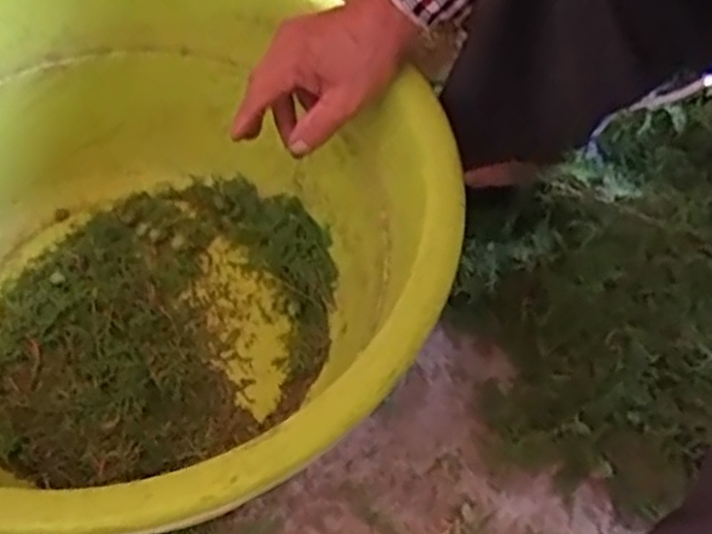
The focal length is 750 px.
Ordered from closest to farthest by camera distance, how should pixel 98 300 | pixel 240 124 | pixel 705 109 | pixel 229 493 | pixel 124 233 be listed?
pixel 229 493 < pixel 240 124 < pixel 98 300 < pixel 124 233 < pixel 705 109

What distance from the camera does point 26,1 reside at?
585mm

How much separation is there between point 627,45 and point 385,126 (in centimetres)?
15.6

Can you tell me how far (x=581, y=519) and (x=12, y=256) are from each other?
516 mm

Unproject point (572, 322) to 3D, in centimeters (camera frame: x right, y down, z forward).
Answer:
(17.2, 4.9, 64.7)

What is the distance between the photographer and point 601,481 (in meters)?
0.59

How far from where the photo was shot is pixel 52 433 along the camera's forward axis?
0.54 m

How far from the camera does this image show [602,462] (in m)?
0.59

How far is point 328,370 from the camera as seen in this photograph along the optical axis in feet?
1.95

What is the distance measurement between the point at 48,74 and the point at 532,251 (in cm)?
42.8

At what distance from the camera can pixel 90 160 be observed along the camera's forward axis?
674 millimetres

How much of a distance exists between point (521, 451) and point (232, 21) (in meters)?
0.40

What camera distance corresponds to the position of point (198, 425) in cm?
56.7

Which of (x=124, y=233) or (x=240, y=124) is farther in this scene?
(x=124, y=233)

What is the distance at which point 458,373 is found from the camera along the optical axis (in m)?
0.63

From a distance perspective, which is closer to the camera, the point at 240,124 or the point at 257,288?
the point at 240,124

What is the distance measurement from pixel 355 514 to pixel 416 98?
0.30 m

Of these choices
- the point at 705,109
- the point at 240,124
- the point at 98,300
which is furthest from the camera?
the point at 705,109

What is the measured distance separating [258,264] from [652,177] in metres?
0.38

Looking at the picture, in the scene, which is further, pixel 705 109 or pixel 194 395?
pixel 705 109

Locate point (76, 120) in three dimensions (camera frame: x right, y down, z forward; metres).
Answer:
(-0.245, -0.127, 0.652)

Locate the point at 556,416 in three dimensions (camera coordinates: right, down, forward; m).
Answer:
(0.153, 0.119, 0.604)

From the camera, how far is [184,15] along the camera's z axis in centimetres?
61.1
